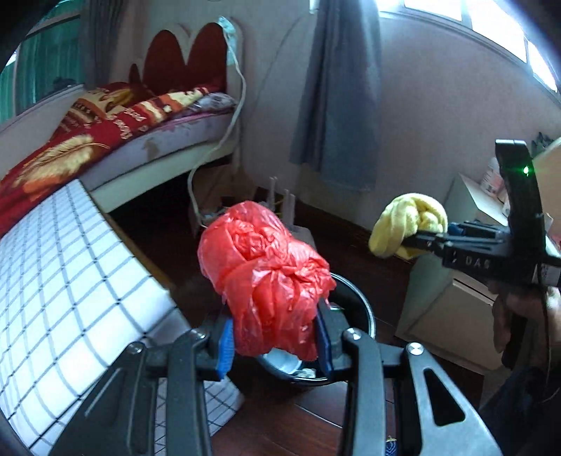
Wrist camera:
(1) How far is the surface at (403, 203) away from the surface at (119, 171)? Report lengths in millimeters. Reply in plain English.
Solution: Best guess: 738 millimeters.
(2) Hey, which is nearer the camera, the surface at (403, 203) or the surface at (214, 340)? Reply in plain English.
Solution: That's the surface at (214, 340).
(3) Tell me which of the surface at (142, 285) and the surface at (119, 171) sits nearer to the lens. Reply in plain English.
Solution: The surface at (142, 285), I think.
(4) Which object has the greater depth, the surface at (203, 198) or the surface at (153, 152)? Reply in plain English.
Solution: Probably the surface at (203, 198).
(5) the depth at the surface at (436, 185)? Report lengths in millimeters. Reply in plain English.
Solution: Approximately 581 millimeters.
